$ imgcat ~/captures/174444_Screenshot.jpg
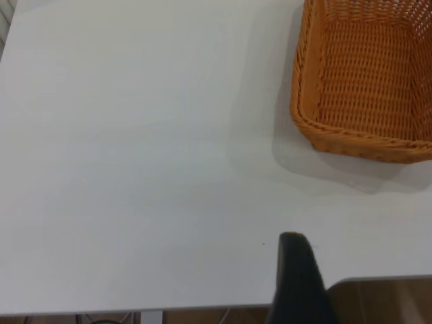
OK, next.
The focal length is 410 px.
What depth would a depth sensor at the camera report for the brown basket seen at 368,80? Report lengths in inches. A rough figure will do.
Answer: 22 inches
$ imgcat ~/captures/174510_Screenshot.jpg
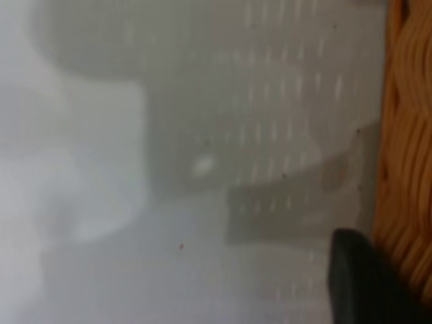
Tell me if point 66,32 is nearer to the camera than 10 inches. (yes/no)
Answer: yes
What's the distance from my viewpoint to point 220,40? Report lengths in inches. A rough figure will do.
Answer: 5 inches
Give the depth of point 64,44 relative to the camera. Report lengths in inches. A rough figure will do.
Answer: 5 inches
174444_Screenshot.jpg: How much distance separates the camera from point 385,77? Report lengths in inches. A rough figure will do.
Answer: 22 inches
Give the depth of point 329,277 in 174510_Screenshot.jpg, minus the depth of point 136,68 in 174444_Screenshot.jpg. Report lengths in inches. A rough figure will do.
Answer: -18 inches
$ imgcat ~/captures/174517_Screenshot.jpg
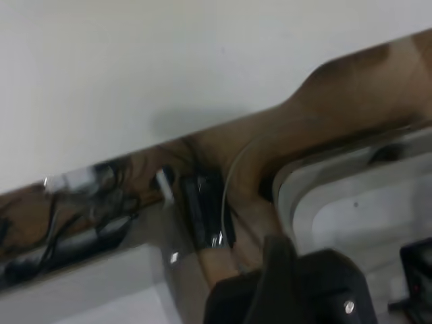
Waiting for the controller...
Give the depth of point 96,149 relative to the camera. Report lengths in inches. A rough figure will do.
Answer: 16 inches
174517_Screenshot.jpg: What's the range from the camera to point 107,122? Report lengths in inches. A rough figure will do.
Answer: 16 inches
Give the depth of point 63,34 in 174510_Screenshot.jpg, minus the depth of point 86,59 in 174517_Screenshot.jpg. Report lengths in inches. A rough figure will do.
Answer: -10 inches
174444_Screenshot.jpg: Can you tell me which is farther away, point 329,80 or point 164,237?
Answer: point 329,80
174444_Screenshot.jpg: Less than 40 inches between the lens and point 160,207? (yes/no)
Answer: yes
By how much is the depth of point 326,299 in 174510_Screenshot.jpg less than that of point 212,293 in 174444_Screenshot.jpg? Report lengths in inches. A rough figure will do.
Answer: 12 inches
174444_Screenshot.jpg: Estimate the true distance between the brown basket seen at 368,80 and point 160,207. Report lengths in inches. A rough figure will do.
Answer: 13 inches
